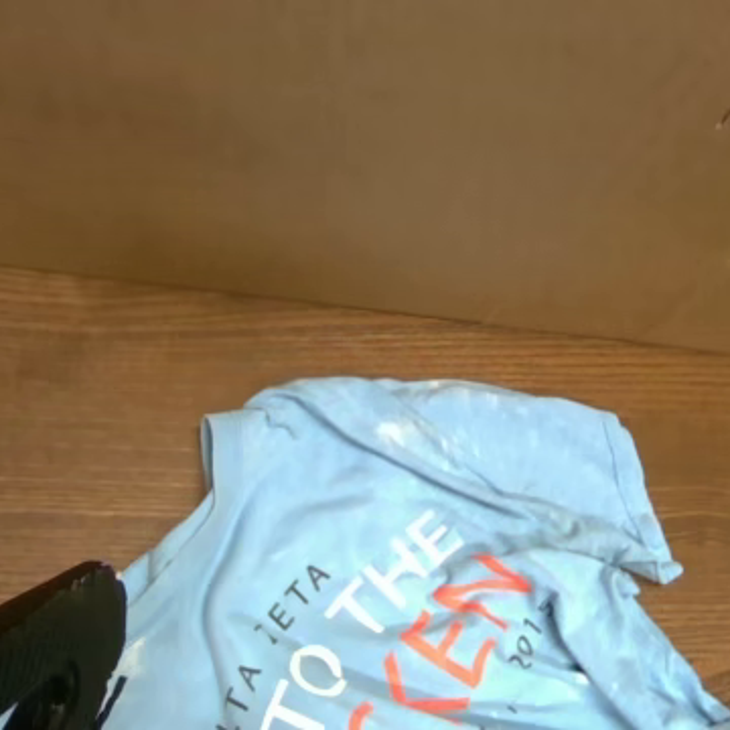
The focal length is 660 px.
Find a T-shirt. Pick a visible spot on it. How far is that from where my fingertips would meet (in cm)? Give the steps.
Where the fingertips would meet: pixel (435, 600), depth: about 9.5 cm
T-shirt: pixel (386, 587), depth: about 40.6 cm
Forward = object depth - fingertip depth = 40.6 - 9.5 = 31.1 cm
Right of the fingertips: about -3.3 cm
Down from the fingertips: about 10.2 cm
Total distance = sqrt(forward^2 + right^2 + down^2) = sqrt(31.1^2 + (-3.3)^2 + 10.2^2) = 32.9 cm
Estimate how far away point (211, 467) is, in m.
0.400
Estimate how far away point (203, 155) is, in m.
0.350
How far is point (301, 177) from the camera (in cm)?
37.0
